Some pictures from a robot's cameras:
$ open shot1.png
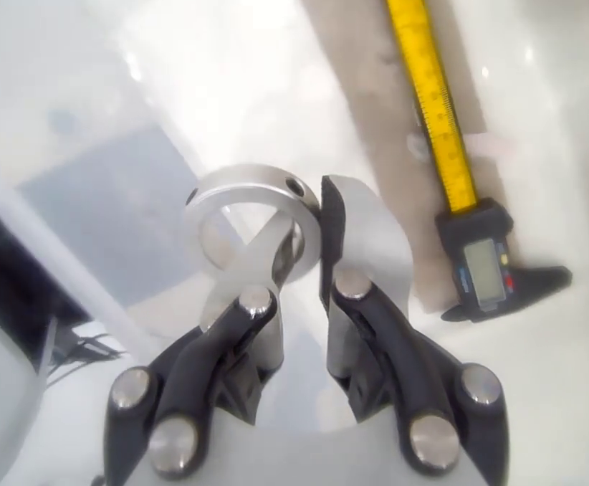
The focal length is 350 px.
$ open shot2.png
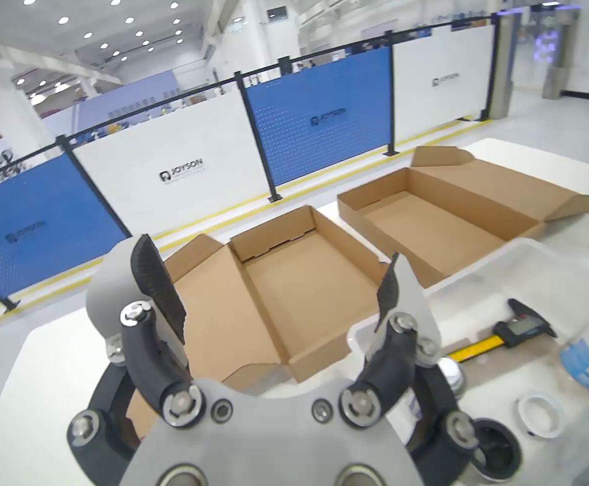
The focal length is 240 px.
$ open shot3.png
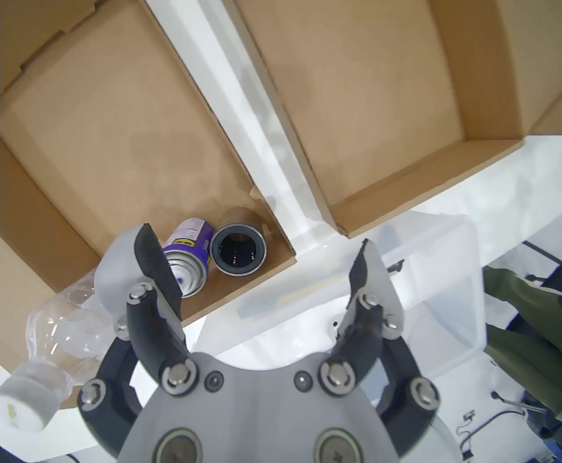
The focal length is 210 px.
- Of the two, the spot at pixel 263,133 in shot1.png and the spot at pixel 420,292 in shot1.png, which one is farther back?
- The spot at pixel 420,292 in shot1.png
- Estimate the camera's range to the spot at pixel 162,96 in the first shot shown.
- ~17.5 cm
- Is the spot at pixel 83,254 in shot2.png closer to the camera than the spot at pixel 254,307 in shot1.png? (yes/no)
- No
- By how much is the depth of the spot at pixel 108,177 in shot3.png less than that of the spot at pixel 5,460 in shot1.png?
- 14.6 cm
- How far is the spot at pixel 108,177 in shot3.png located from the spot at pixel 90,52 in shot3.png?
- ~11.9 cm
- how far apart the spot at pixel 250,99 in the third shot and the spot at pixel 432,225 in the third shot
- ~21.0 cm
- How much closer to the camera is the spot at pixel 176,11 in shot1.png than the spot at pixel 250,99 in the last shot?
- 5.8 cm
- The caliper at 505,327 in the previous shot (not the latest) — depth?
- ~31.9 cm
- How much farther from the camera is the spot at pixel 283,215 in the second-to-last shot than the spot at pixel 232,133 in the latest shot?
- 33.1 cm
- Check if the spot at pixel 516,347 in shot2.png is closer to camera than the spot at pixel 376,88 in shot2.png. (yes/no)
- Yes
